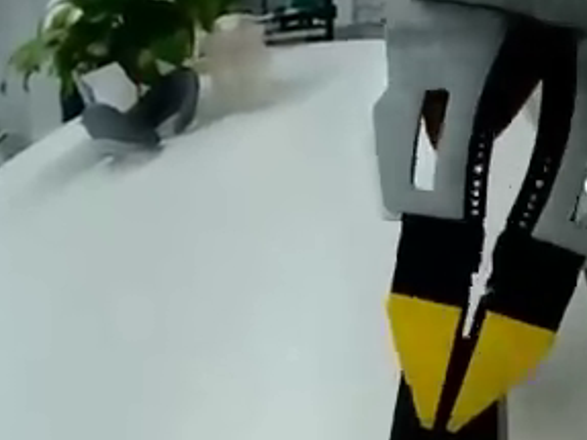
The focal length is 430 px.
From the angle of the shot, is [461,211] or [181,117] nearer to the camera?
[461,211]

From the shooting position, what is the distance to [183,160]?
18.54 inches

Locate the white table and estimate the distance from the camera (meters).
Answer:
[127,402], 0.184 meters

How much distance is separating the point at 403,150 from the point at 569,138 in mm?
44

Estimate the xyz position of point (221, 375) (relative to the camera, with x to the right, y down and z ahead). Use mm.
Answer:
(-35, 67, 186)

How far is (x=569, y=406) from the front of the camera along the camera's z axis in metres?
0.133

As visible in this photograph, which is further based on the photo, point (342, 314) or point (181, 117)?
point (181, 117)

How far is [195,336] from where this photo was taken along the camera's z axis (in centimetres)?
21.3

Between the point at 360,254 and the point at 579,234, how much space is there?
0.156 metres

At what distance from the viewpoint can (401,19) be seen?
107 mm

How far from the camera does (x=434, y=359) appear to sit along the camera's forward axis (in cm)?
11.9

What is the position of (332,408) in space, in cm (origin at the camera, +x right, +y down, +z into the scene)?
(1.4, 7.4, 15.9)

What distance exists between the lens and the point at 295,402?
0.543ft

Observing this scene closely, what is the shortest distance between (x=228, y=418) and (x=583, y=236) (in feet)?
0.485

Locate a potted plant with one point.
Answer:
[131,17]

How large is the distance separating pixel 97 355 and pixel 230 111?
45.4 centimetres

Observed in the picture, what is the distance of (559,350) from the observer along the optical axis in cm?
15.9

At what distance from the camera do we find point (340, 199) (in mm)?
316

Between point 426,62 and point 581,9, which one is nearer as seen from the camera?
point 581,9
